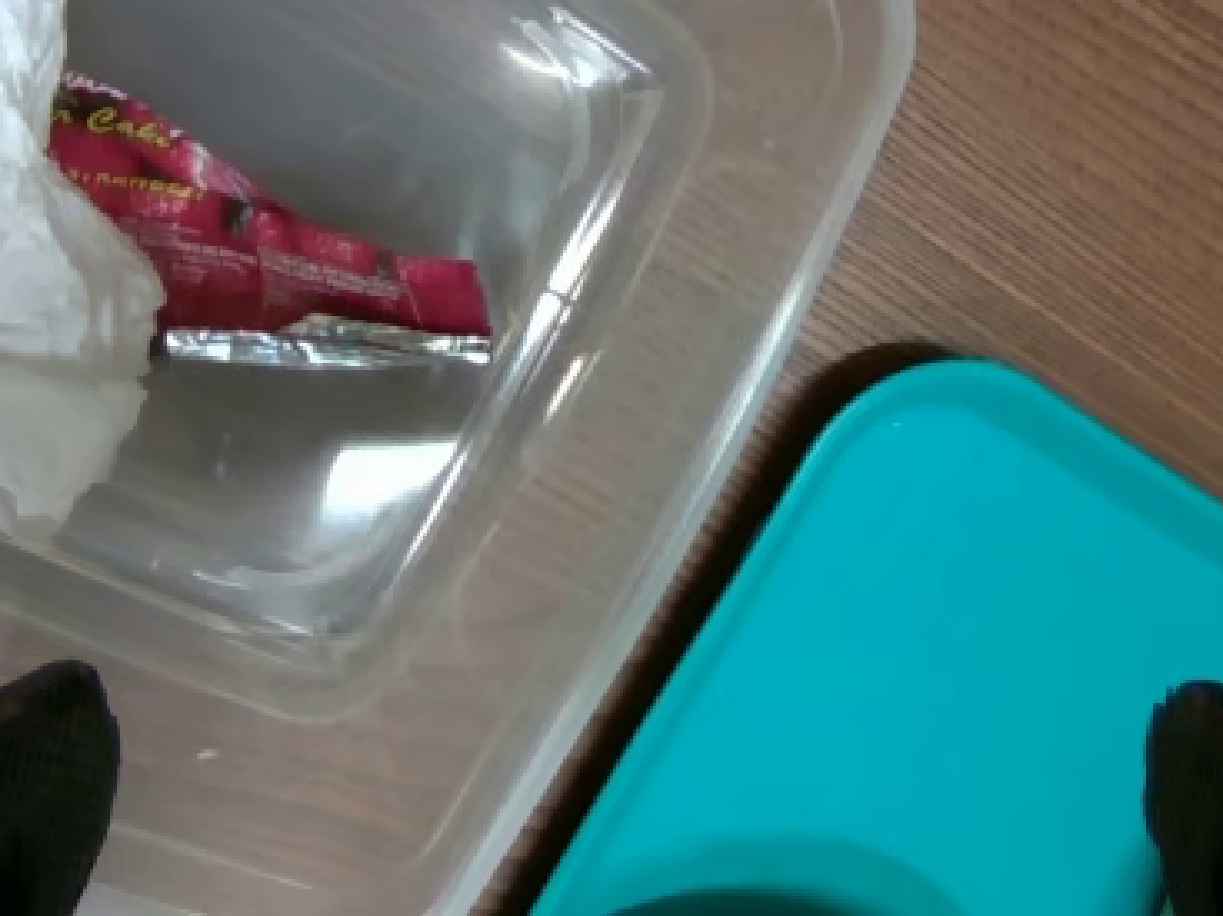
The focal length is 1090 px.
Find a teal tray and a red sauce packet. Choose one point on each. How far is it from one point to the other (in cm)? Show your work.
Teal tray: at (874, 784), depth ≈ 31.0 cm
Red sauce packet: at (288, 298), depth ≈ 21.8 cm
Offset in the image plane ≈ 19.4 cm
Depth offset = 31.0 − 21.8 = 9.2 cm
Distance = √(offset in the image plane² + depth offset²) = √(19.4² + 9.2²) = 21.5 cm
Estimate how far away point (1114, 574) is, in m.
0.325
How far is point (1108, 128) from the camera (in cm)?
30.7
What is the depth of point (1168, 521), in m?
0.325
